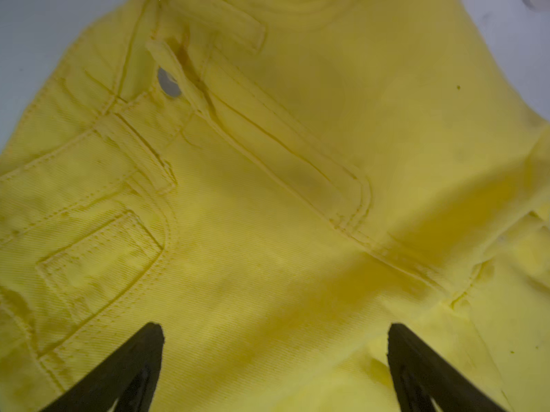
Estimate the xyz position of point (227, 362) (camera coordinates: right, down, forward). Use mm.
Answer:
(-31, 95, 149)

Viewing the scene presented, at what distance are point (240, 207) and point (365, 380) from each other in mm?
161

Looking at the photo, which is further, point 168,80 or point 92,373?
point 168,80

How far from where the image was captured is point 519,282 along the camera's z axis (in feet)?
0.588

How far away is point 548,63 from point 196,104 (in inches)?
11.61

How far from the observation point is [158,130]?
0.149 m

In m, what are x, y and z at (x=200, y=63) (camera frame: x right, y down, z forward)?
(-0.048, -0.087, 0.149)

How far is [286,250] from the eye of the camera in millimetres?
165

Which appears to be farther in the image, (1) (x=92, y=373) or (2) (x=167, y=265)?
(2) (x=167, y=265)

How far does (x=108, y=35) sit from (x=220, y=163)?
0.097 meters

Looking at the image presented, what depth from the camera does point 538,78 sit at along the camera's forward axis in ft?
0.641

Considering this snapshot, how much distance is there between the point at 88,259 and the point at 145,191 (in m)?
0.051

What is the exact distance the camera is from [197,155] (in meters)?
0.155

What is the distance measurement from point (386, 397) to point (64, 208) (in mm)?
260

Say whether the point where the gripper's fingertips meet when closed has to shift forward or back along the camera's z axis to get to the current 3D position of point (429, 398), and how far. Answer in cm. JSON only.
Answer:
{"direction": "back", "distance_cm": 2.1}

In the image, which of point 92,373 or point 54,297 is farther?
point 54,297

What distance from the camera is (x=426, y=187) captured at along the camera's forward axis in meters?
0.161

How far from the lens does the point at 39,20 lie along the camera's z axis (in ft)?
0.452

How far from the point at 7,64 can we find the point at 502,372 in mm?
409

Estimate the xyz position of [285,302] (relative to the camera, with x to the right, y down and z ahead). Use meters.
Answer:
(0.007, 0.064, 0.161)

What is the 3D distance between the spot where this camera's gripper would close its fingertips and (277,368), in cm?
7.1

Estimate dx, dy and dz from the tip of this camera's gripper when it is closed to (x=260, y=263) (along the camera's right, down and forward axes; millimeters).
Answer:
(-10, -13, 69)

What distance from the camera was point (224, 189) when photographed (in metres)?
0.158

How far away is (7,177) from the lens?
5.30 inches

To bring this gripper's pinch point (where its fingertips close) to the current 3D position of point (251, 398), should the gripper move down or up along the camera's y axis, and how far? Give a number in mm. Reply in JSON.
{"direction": "down", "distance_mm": 63}
